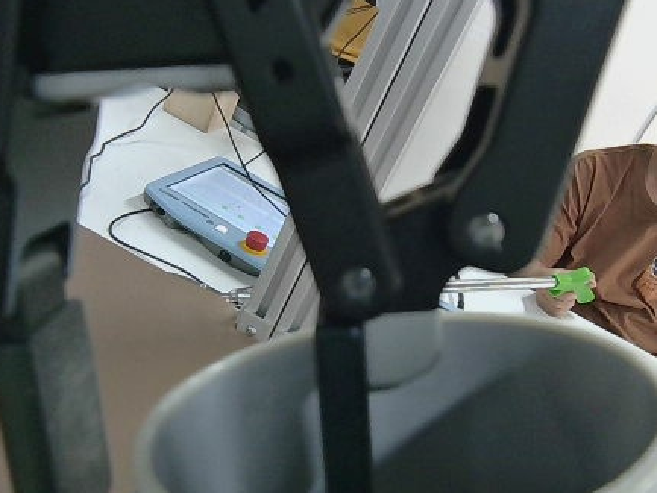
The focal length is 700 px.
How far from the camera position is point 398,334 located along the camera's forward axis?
0.374 feet

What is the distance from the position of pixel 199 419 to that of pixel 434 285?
49mm

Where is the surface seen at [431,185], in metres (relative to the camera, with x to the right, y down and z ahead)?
(0.016, -0.010, 0.111)

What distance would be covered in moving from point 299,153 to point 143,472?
53 mm

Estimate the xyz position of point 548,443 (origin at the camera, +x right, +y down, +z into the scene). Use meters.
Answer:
(0.043, 0.039, 0.135)

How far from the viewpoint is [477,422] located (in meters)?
0.144

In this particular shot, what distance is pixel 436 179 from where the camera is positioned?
11.2 centimetres

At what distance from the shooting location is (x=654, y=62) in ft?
7.182

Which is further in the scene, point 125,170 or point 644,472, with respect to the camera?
point 125,170

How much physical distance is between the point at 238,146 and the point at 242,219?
34.0 centimetres

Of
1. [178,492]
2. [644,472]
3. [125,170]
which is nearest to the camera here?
[644,472]

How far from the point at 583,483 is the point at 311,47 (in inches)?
3.67

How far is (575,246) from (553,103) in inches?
59.07

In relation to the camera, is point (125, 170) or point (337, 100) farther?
point (125, 170)

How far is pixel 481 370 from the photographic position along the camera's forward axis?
142 mm

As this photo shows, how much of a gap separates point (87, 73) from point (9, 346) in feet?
0.145

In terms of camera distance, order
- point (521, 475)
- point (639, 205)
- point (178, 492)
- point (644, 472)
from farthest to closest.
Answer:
point (639, 205), point (521, 475), point (178, 492), point (644, 472)

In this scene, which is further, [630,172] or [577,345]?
[630,172]

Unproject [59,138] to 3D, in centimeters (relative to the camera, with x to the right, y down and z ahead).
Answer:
(-4.4, -1.8, 11.9)

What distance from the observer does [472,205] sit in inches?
4.20

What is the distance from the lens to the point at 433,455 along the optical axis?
14.9 centimetres

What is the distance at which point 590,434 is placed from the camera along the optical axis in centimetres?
12.7

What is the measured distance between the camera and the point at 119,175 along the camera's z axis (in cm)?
101.2
